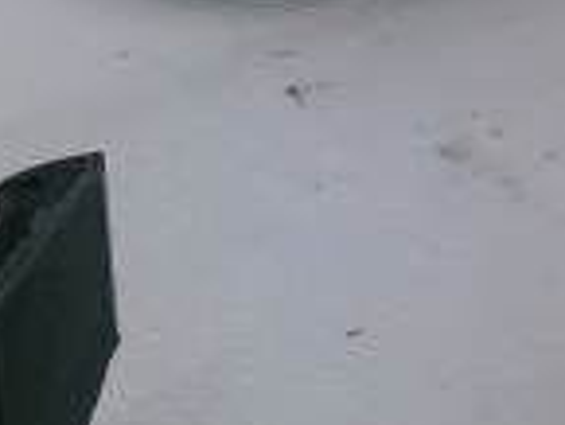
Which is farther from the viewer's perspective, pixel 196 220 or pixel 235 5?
pixel 235 5

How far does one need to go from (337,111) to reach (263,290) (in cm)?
7.1

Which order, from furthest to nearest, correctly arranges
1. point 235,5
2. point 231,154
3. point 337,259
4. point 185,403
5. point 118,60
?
point 235,5, point 118,60, point 231,154, point 337,259, point 185,403

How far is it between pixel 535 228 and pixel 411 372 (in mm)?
55

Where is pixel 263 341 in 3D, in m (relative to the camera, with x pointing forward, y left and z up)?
(0.179, 0.004, -0.027)

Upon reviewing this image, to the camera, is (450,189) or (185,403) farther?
(450,189)

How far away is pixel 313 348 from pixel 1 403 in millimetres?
108

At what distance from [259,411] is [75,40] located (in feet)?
0.508

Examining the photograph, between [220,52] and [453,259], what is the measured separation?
0.360ft

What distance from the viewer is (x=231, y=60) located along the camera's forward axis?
263 millimetres

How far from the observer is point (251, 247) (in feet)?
0.657

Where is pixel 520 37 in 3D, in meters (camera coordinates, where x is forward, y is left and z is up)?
(0.270, -0.077, 0.057)

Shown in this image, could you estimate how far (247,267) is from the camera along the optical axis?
0.195 metres

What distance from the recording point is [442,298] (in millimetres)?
187

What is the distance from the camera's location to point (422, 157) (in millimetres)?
224

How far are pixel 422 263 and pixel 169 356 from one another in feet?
0.201

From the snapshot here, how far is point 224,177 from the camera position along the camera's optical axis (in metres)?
0.219

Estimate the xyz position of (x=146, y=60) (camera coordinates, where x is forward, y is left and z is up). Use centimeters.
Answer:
(26.3, 4.2, 4.7)

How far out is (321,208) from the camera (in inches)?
8.26

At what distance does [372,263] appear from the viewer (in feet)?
0.640

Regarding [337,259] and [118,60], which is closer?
[337,259]

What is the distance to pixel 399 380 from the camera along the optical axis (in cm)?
17.1

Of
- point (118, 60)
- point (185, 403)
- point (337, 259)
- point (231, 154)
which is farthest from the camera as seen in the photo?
point (118, 60)
